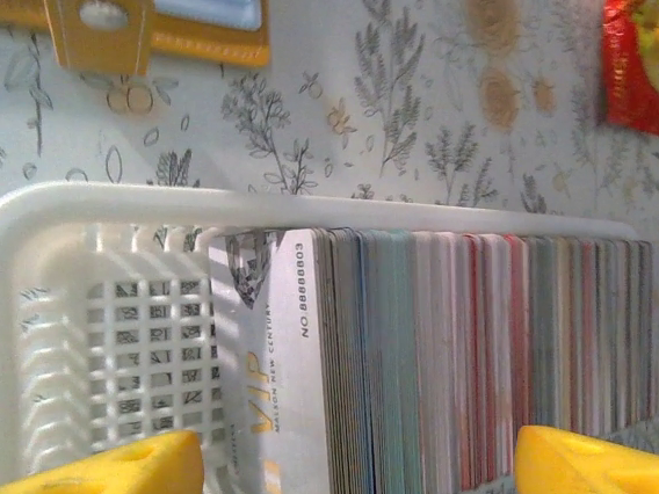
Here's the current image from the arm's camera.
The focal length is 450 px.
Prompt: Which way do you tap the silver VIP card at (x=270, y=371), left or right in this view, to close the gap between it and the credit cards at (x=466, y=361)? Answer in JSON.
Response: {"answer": "right"}

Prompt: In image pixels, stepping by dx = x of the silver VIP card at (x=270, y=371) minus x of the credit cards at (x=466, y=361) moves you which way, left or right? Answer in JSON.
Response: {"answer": "left"}

